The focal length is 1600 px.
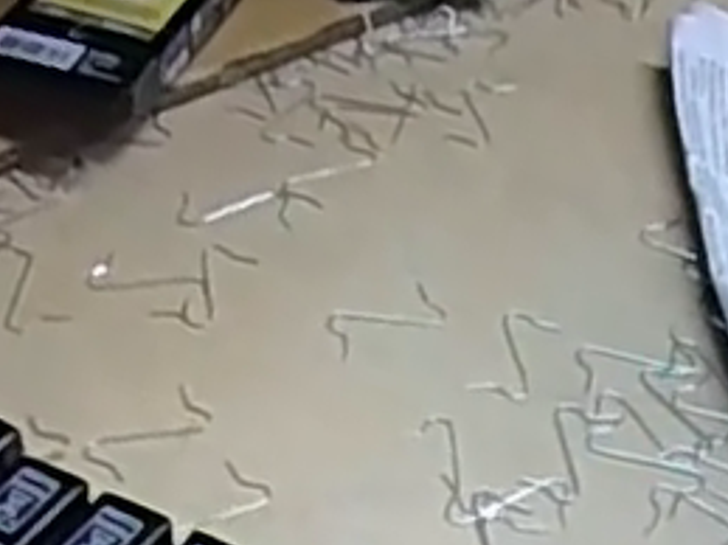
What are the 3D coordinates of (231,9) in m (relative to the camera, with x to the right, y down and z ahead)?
(-0.046, -0.092, 0.575)

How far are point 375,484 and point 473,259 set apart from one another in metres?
0.10

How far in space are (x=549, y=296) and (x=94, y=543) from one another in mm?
187

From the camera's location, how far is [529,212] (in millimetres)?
520

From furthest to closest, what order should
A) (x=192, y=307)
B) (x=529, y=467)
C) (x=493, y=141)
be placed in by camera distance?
1. (x=493, y=141)
2. (x=192, y=307)
3. (x=529, y=467)

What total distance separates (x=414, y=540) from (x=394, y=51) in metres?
0.22

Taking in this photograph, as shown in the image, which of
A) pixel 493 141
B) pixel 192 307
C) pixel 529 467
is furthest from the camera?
pixel 493 141

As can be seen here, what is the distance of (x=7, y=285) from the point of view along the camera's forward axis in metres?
0.49

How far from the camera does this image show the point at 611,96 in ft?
1.85

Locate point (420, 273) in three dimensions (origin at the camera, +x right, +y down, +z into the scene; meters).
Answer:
(0.017, 0.000, 0.496)

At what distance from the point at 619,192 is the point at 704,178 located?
0.098 feet

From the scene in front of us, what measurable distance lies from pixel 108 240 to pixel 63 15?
0.08 m

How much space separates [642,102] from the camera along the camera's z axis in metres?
0.56

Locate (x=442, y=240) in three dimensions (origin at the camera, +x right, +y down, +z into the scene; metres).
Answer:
(0.025, -0.010, 0.507)

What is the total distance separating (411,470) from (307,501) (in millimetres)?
30

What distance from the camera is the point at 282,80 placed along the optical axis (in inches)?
22.13

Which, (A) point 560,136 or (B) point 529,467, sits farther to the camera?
(A) point 560,136

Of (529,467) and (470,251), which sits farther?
(470,251)

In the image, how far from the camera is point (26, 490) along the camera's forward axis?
0.36 m

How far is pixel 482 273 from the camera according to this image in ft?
1.63

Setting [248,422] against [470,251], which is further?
[470,251]

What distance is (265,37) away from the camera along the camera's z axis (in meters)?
0.57

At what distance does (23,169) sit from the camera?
526 mm
